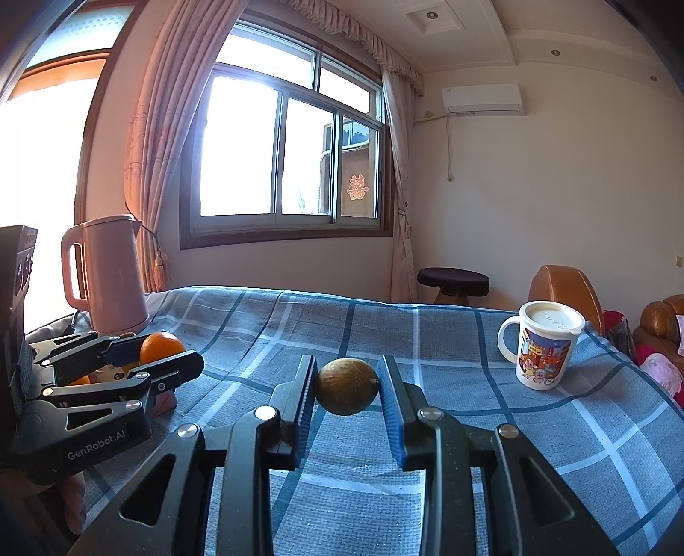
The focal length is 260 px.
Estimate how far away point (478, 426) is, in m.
0.218
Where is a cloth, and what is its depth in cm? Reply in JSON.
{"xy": [428, 342], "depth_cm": 36.6}
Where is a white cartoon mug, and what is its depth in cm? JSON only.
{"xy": [545, 351], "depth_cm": 24.2}
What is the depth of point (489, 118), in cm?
173.8
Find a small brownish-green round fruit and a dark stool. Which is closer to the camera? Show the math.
Small brownish-green round fruit: pixel (346, 386), depth ≈ 10.4 cm
Dark stool: pixel (453, 278), depth ≈ 184.7 cm
Depths: 10.4 < 184.7
Closer to the camera: small brownish-green round fruit
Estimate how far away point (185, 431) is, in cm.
6.1
